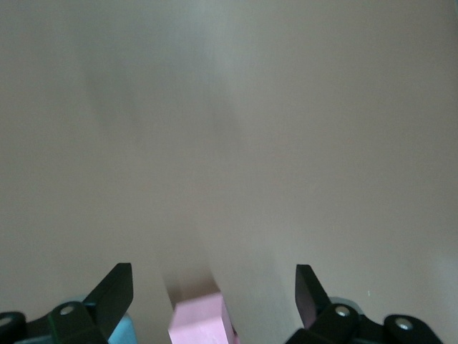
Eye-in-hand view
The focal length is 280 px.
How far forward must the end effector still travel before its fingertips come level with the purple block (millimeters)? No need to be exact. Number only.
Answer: 133
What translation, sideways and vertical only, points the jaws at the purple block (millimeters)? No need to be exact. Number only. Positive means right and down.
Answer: -23, +113
